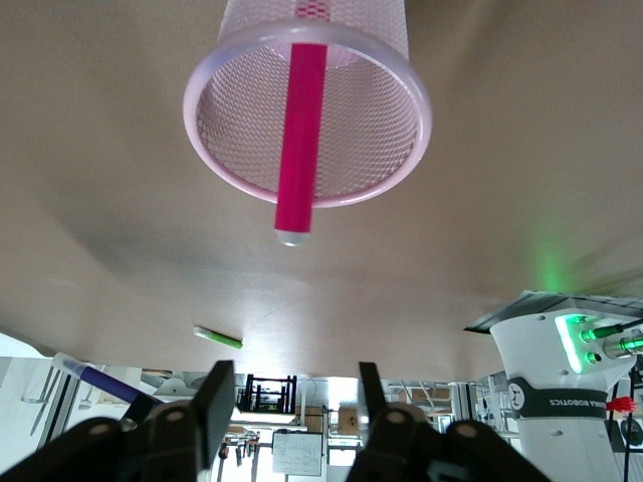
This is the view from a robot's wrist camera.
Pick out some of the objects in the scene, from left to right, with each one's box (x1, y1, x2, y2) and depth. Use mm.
pink mesh pen holder: [184, 0, 431, 245]; 149 mm
green marker: [194, 326, 243, 349]; 738 mm
pink marker: [274, 44, 328, 246]; 152 mm

